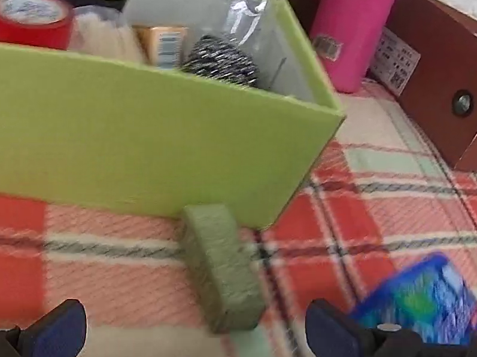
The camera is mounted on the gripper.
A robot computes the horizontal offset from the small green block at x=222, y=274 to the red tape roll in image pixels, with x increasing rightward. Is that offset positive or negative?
negative
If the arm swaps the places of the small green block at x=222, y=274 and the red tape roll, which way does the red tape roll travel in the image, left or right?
right
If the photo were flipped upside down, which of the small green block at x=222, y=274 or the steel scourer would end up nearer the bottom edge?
the steel scourer
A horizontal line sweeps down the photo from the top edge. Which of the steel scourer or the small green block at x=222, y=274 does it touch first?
the steel scourer
